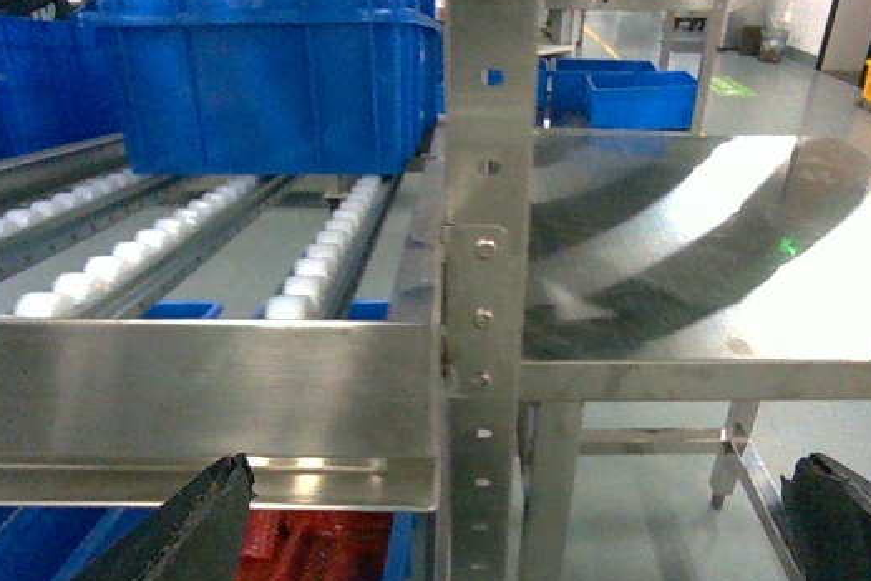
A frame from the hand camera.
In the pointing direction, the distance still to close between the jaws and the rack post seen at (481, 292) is 290 mm.
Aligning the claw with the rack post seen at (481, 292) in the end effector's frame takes 5 mm to the right and 119 mm down.
